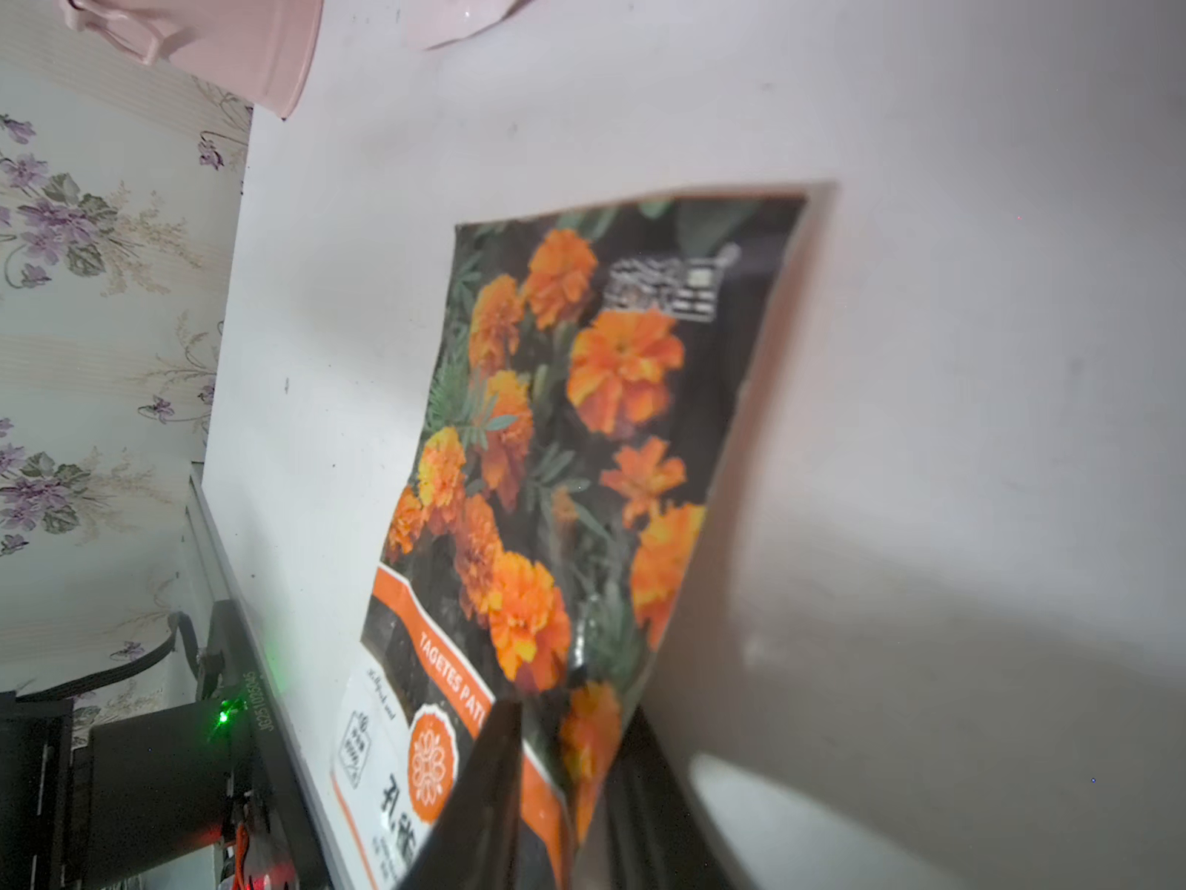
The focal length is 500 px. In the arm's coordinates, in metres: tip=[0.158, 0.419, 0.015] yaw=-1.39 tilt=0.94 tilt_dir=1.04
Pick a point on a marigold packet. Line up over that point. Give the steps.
Marigold packet: at (607, 304)
Spot straight below the gripper: (558, 726)
Error right in the image ≈ 0.013 m
Error up in the image ≈ 0.074 m
Image right, in the arm's axes = (cos(yaw), sin(yaw)) = (cos(-1.39), sin(-1.39)) = (0.180, -0.984)
Image up, in the arm's axes = (-sin(yaw), cos(yaw)) = (0.984, 0.180)
Move = error right × image right + error up × image up = 0.013 × (0.180, -0.984) + 0.074 × (0.984, 0.180) = (0.075, 0.001) m
Target = tip + move = (0.158, 0.419) + (0.075, 0.001) = (0.233, 0.420) m
Length of the move = √(0.075² + 0.001²) = 0.075 m
Lined up already (within 0.02 m)? 0.075 ≥ 0.02, so no
